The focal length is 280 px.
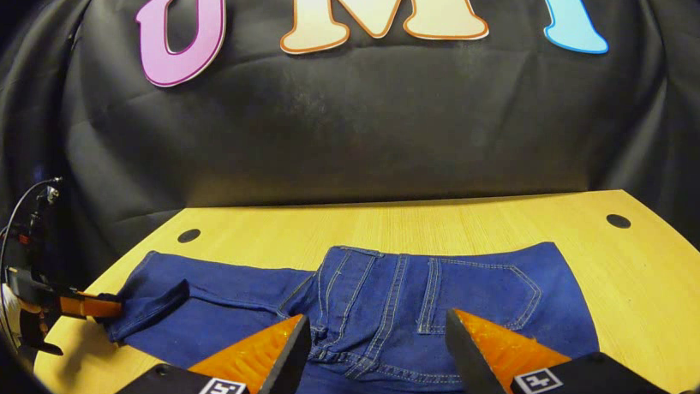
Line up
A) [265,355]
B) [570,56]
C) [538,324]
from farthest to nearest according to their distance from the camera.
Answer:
[570,56], [538,324], [265,355]

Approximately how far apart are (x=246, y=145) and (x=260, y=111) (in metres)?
0.090

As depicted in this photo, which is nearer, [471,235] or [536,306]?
[536,306]

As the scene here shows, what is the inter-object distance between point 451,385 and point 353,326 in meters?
0.117

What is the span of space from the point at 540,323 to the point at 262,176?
56.9cm

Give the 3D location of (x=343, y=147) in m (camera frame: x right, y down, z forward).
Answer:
(-0.014, -0.106, 0.516)

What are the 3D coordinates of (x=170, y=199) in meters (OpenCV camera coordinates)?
(-0.518, 0.009, 0.674)

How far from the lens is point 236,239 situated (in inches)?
20.64

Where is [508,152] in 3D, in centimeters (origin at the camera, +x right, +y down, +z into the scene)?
(30.3, -9.7, 46.0)

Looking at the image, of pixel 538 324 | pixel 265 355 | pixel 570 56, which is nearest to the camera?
pixel 265 355

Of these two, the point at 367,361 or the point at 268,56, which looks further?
the point at 268,56

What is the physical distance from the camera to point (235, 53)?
0.432 m

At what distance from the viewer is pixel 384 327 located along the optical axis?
238 mm

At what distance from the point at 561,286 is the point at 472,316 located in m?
0.188

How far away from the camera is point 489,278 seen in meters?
0.272

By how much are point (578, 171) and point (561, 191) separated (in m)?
0.066

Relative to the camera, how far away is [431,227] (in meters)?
0.462

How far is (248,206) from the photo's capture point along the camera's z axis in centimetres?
66.1

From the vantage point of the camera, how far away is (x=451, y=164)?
0.496 metres

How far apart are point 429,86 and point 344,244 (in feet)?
1.128

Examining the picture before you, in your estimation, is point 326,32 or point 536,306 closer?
point 536,306

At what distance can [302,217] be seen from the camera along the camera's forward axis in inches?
22.46

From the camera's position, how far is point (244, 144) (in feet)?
1.770
